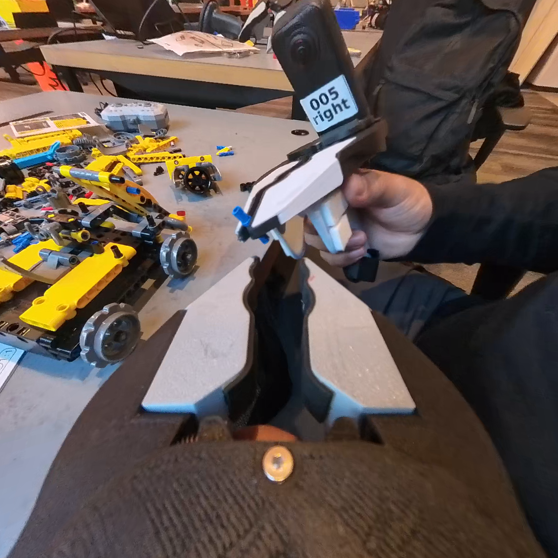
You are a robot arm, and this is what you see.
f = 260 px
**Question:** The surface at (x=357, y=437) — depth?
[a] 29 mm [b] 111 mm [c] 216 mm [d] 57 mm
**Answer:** d

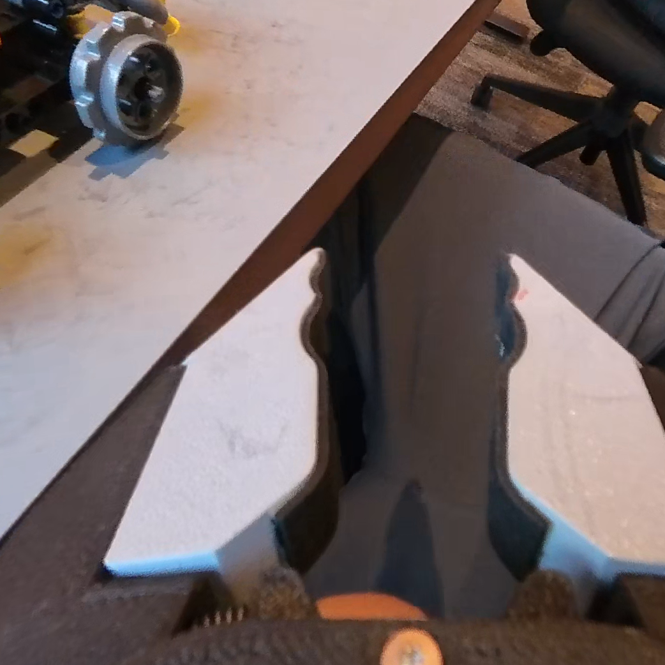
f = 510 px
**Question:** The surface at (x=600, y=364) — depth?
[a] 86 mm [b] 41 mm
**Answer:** a

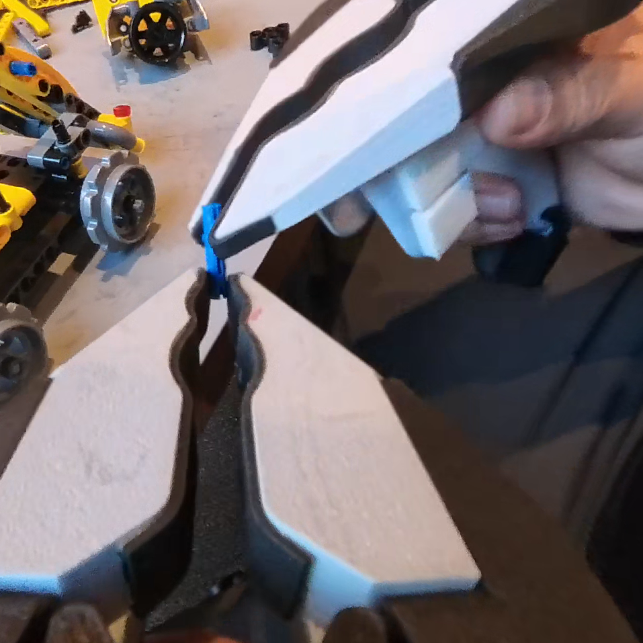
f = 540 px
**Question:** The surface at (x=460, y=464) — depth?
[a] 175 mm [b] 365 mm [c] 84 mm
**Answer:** c

